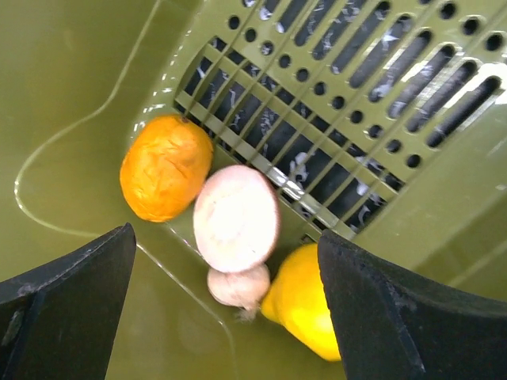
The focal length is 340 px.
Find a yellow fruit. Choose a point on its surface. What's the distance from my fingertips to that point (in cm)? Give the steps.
Where the fingertips would meet: pixel (224, 236), depth: about 14.9 cm
Yellow fruit: pixel (166, 164), depth: about 23.1 cm
Ahead = object depth - fingertip depth = 23.1 - 14.9 = 8.2 cm
Right of the fingertips: about -4.0 cm
Down from the fingertips: about -3.8 cm
Straight-line distance = sqrt(ahead^2 + right^2 + down^2) = sqrt(8.2^2 + (-4.0)^2 + (-3.8)^2) = 9.9 cm
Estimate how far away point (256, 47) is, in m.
0.244
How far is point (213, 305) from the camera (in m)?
0.267
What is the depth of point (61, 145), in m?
0.239
